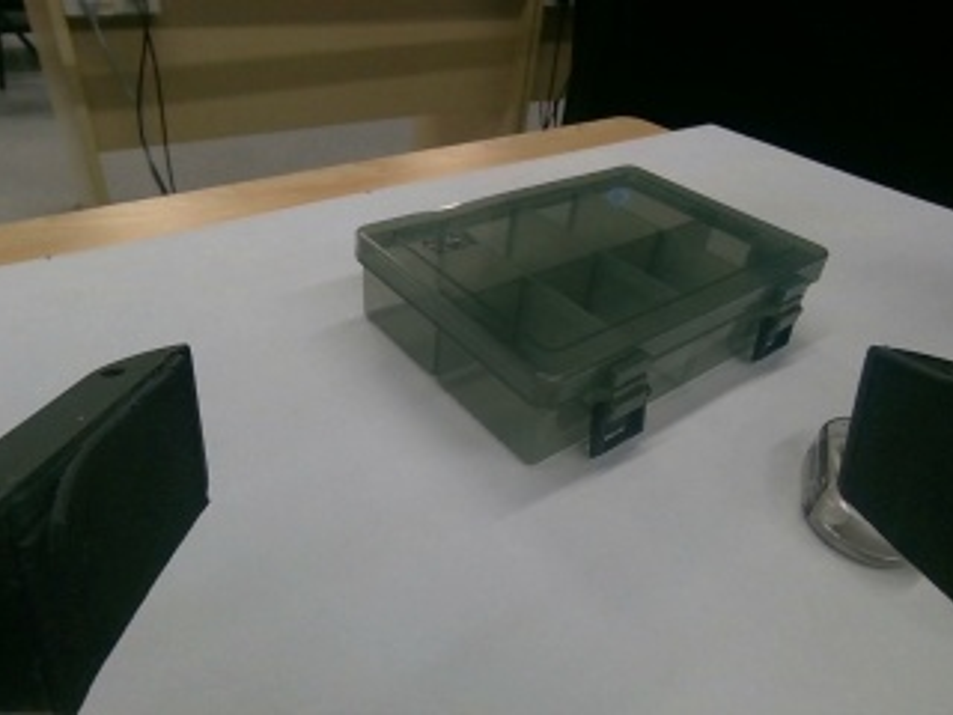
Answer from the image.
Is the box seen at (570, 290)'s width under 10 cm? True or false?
False
